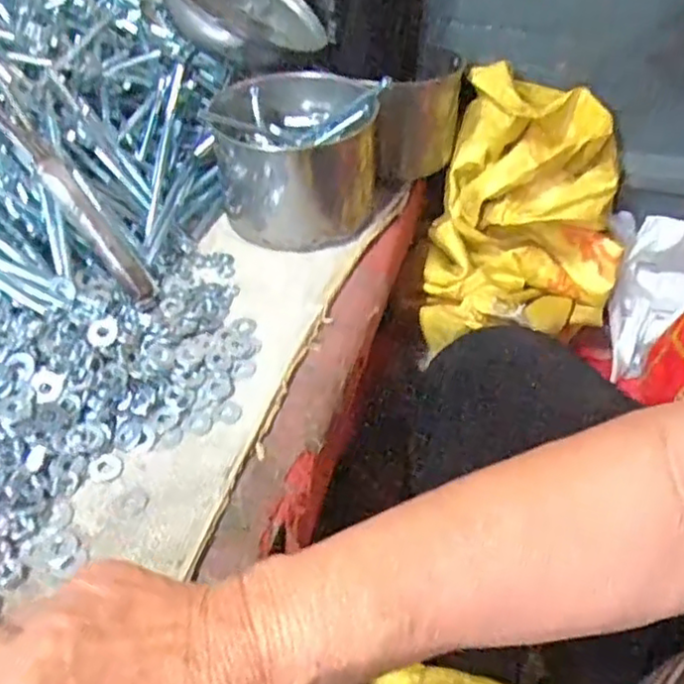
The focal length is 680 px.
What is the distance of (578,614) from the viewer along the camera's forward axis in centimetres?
29.0

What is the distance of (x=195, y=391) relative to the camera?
430mm

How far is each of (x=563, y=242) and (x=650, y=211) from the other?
121 millimetres

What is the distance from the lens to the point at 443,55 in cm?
61.6

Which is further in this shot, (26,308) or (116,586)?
(26,308)

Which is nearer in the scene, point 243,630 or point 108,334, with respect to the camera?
point 243,630

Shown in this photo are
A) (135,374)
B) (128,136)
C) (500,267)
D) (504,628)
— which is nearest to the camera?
(504,628)

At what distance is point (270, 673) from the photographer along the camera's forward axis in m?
0.255

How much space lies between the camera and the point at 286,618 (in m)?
0.263

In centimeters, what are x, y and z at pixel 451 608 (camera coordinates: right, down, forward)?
(4.4, 10.7, 27.1)

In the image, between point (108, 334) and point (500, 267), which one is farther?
point (500, 267)

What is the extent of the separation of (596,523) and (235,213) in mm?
391

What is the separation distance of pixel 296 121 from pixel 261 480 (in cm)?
34.0

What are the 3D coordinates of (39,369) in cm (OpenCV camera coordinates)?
(-18.0, 1.6, 40.3)

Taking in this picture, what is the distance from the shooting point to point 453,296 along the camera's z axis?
2.046ft

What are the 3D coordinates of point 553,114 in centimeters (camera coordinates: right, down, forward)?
(20.1, -21.6, 64.3)

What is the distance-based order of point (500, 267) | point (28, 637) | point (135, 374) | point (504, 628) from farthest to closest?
point (500, 267) → point (135, 374) → point (504, 628) → point (28, 637)

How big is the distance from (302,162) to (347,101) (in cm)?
8.5

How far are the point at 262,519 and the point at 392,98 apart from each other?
37.0cm

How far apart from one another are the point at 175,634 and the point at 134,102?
1.519ft

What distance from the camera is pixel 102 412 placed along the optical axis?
15.98 inches

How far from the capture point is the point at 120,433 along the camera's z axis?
404mm

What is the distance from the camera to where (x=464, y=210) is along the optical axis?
0.658m
